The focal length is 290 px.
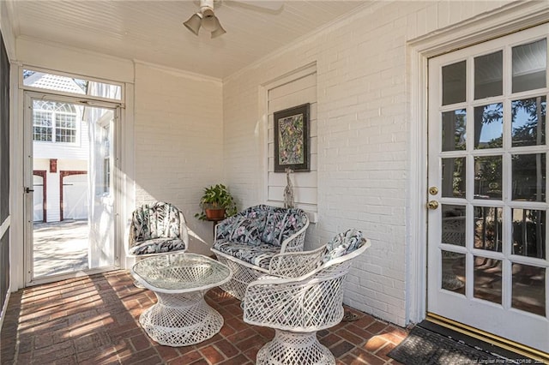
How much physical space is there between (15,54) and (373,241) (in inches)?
163

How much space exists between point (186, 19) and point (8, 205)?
8.09ft

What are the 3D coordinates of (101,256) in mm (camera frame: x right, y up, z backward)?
(-2295, -985, -3916)

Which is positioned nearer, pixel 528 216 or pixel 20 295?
pixel 528 216

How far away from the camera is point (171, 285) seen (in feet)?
7.41

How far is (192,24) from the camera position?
215 centimetres

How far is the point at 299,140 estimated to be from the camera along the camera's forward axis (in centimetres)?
343

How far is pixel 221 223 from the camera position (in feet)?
11.2

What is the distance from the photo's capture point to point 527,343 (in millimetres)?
1932

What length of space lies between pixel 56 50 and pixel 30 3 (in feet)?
2.87

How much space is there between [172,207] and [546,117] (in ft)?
11.8

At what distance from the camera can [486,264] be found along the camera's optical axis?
6.95 ft

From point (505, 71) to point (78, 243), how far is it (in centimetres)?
479

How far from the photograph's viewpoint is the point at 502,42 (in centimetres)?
202

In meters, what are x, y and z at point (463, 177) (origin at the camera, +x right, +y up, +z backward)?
(1.43, 0.04, -2.23)

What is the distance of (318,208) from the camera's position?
10.2 ft

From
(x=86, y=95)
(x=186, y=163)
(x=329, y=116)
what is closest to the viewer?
(x=329, y=116)

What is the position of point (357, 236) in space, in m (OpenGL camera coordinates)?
(0.51, -0.33, -1.81)

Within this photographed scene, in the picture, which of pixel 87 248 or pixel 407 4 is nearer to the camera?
pixel 407 4

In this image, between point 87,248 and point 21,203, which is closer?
point 21,203

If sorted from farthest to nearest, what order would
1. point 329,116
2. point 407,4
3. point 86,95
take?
point 86,95
point 329,116
point 407,4

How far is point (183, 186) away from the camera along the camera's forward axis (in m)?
4.33

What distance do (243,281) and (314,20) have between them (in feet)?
8.63
